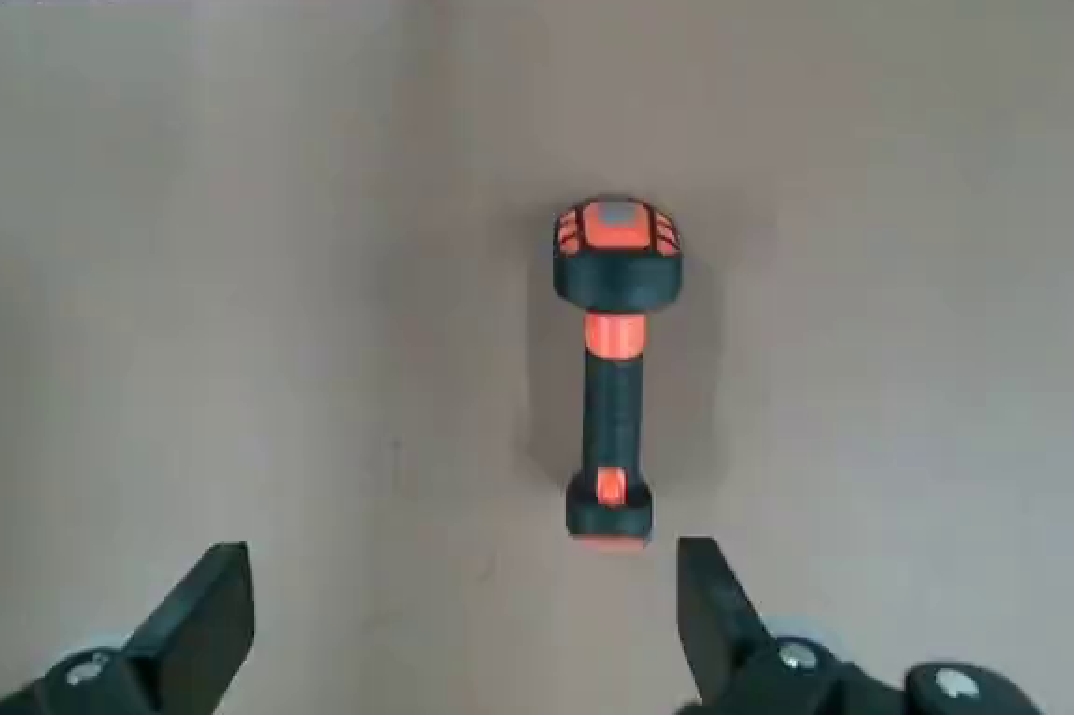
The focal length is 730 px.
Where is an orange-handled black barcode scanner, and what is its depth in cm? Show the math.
Location: (617, 249)
Opposite edges: (617, 196), (617, 546)
Size in the image = 546 − 196 = 350 px
True size ≈ 19.1 cm
Depth = focal length × true size ÷ size in the image = 730 × 19.1 ÷ 350 = 39.8 cm
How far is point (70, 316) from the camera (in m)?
0.500
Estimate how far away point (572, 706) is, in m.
0.459
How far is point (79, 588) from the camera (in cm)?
50.0
